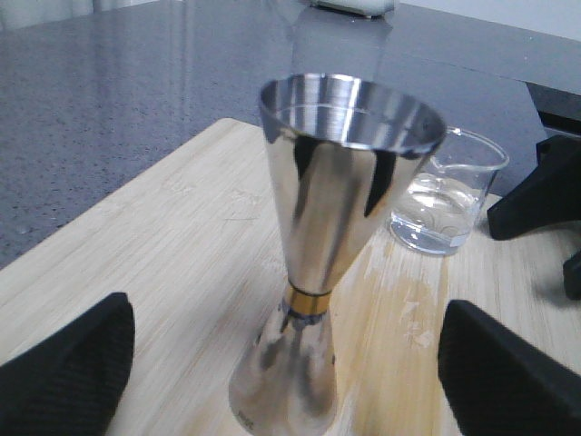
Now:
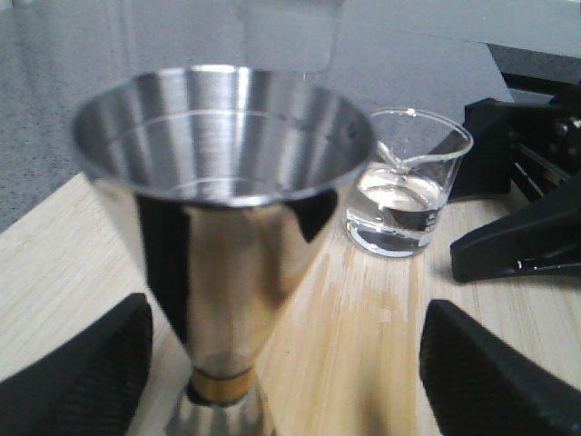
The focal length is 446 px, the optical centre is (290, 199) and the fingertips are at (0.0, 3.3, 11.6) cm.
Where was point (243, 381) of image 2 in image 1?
[323, 303]
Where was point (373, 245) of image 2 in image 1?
[411, 242]
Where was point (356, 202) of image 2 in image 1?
[401, 205]
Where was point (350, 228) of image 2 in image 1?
[393, 227]
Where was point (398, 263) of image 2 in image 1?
[431, 260]
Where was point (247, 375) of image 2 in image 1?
[326, 298]
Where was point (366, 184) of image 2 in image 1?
[412, 189]
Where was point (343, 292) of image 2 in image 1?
[383, 276]
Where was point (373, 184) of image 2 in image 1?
[418, 190]
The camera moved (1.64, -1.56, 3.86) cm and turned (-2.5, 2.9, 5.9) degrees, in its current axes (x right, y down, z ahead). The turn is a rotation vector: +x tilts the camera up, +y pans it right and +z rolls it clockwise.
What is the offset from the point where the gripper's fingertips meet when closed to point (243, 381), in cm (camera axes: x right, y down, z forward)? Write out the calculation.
Match in image 1: (323, 303)
Lens distortion: small
Without the rotation = (323, 303) rotated by (2.5, -2.9, -5.9) degrees = (310, 280)
Parallax in y = 280 - 381 = -101 px
Pixels from centre = 280 - 199 = 81 px
Depth = (focal length · move down - pixels from centre · move ahead) / parallax = (446 · (-1.56) - 81 · 3.86) / (-101) = (-695.76 - 312.66) / (-101) = -1008.42 / (-101) = 10.0 cm
Right of the camera = (x - centre x) · depth / focal length = (243 - 290) · 10.0 / 446 = -1.1 cm
Down from the camera = (y - centre y) · depth / focal length = (381 - 199) · 10.0 / 446 = 4.1 cm
From the fingertips = (right, down, depth) - fingertips = (-1.1, 4.1, 10.0) - (0.0, 3.3, 11.6) = (-1.1, 0.8, -1.6) cm
Between the fingers? yes
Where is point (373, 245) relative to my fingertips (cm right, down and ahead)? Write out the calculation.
Match in image 1: (411, 242)
Lens distortion: small
Without the rotation = (411, 242) rotated by (2.5, -2.9, -5.9) degrees = (390, 211)
Parallax in y = 211 - 245 = -34 px
Pixels from centre = 211 - 199 = 12 px
Depth = (focal length · move down - pixels from centre · move ahead) / parallax = (446 · (-1.56) - 12 · 3.86) / (-34) = (-695.76 - 46.32) / (-34) = -742.08 / (-34) = 21.8 cm
Right of the camera = (x - centre x) · depth / focal length = (373 - 290) · 21.8 / 446 = 4.1 cm
Down from the camera = (y - centre y) · depth / focal length = (245 - 199) · 21.8 / 446 = 2.2 cm
From the fingertips = (right, down, depth) - fingertips = (4.1, 2.2, 21.8) - (0.0, 3.3, 11.6) = (4.1, -1.1, 10.2) cm
Between the fingers? no
